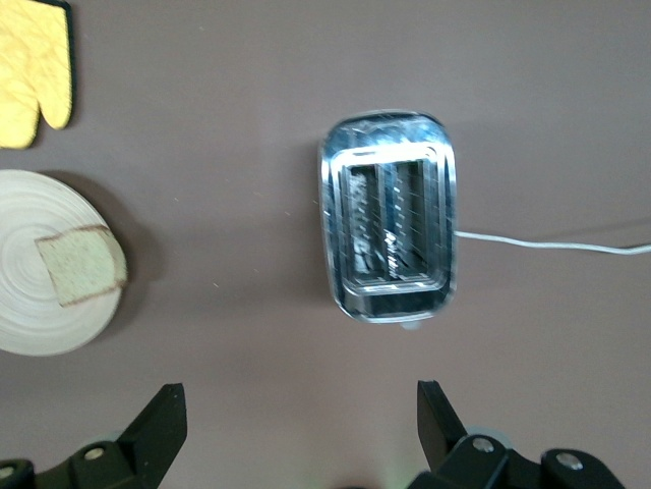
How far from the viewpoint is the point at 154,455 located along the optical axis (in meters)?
0.12

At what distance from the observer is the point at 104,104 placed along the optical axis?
0.61 meters

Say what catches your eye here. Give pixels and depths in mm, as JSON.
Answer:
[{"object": "toast", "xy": [82, 266], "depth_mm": 612}, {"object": "plate", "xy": [30, 316], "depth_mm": 655}]

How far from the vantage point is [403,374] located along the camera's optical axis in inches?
27.25

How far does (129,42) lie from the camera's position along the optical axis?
1.963 ft

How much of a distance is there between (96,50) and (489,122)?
2.035 ft

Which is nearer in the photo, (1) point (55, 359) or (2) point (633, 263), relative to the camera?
(2) point (633, 263)

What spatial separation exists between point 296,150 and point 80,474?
0.57m

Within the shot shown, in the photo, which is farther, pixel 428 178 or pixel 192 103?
pixel 192 103

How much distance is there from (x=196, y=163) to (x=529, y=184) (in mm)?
535

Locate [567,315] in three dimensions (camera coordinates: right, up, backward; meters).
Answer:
(0.410, -0.118, -0.669)

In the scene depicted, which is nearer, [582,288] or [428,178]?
[428,178]

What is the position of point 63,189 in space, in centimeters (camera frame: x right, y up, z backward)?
(-40.8, 8.6, -60.2)

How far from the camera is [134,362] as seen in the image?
695mm

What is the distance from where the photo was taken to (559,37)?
0.59 metres

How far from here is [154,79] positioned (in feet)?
2.00

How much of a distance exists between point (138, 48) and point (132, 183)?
0.21 metres

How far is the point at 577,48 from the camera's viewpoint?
59.2 cm
